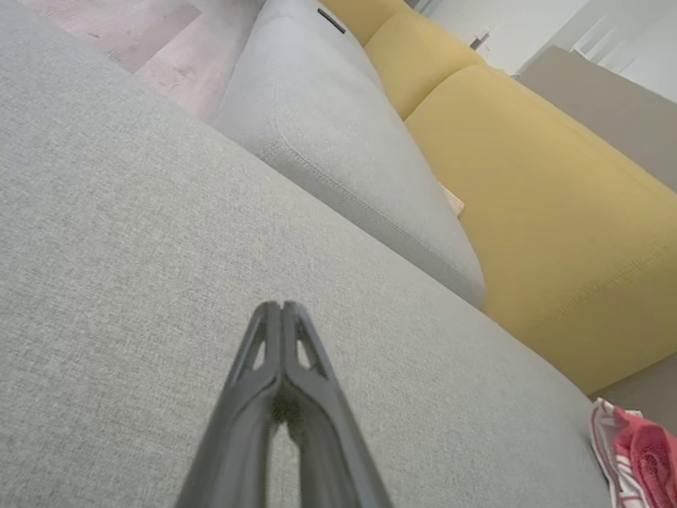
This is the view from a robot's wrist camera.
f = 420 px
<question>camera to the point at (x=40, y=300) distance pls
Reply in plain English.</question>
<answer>The distance between the lens and the point at (x=40, y=300) is 15.8 centimeters.</answer>
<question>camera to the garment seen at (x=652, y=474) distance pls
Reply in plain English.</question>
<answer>The distance between the lens and the garment seen at (x=652, y=474) is 44.2 centimeters.</answer>
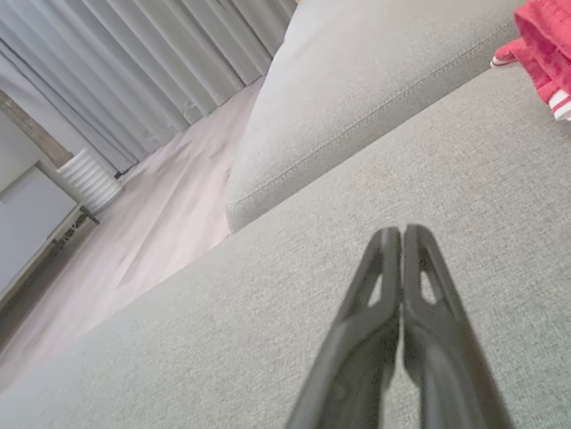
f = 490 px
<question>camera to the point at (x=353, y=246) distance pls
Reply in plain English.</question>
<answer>The distance between the lens and the point at (x=353, y=246) is 30.7 centimeters.</answer>
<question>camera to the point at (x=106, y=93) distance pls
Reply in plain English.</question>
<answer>The distance between the lens and the point at (x=106, y=93) is 408.4 centimeters.</answer>
